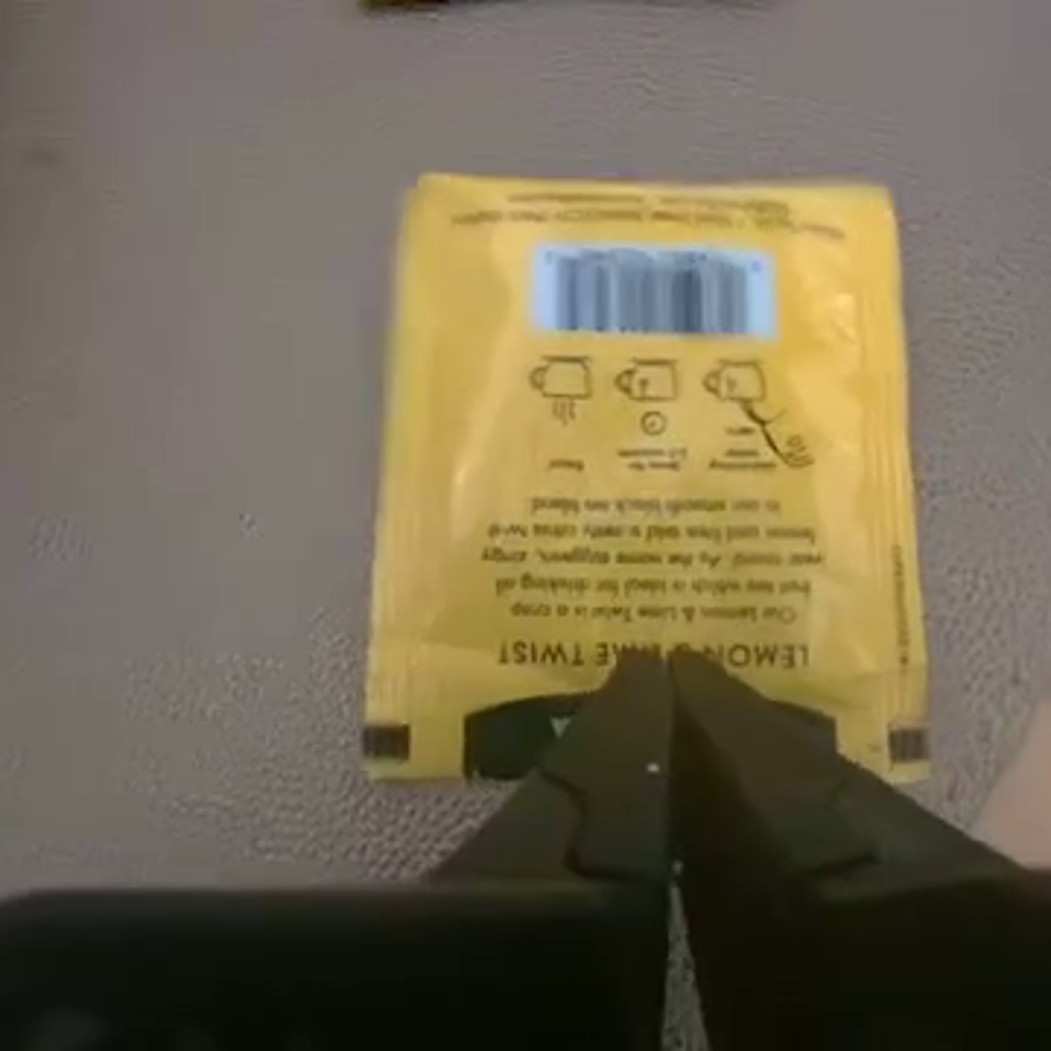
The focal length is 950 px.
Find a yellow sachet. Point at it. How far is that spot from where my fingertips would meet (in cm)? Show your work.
Where the fingertips would meet: pixel (673, 692), depth: about 10.9 cm
Yellow sachet: pixel (652, 480), depth: about 11.2 cm
Ahead = object depth - fingertip depth = 11.2 - 10.9 = 0.3 cm
Right of the fingertips: about -0.2 cm
Down from the fingertips: about -2.4 cm
Straight-line distance = sqrt(ahead^2 + right^2 + down^2) = sqrt(0.3^2 + (-0.2)^2 + (-2.4)^2) = 2.4 cm
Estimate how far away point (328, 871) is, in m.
0.104
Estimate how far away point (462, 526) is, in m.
0.110
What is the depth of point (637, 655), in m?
0.105
